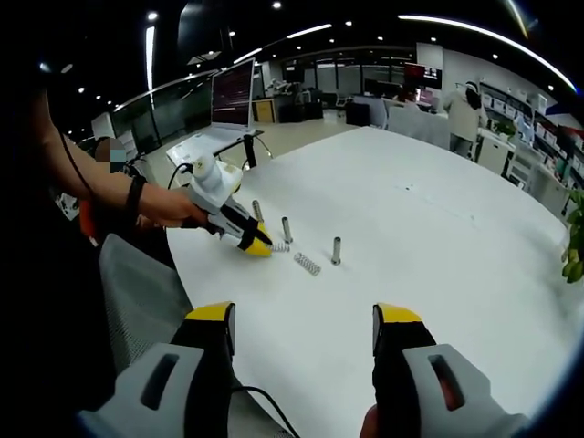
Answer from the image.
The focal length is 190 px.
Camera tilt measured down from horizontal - 39°
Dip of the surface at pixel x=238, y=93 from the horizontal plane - 77°
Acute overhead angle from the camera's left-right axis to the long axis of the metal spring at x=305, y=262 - 51°
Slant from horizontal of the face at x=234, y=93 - 77°
